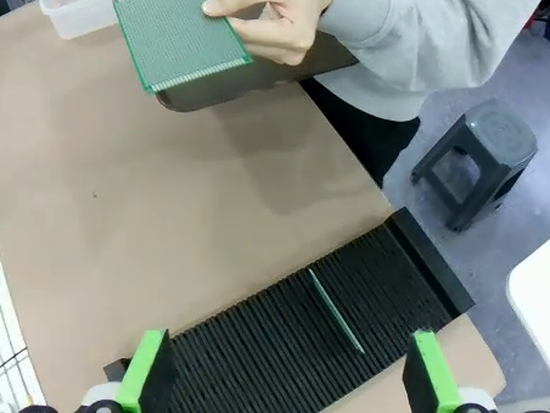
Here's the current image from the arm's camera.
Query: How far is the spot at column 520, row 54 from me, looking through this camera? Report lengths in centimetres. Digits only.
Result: 214.2
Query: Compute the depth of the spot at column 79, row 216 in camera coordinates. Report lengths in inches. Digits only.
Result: 25.1
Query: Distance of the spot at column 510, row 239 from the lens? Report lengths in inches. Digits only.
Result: 63.3
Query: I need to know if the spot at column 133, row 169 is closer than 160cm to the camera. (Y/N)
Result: Y
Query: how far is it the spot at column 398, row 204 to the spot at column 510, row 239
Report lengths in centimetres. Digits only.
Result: 50.8
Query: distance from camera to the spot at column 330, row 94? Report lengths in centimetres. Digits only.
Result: 80.6
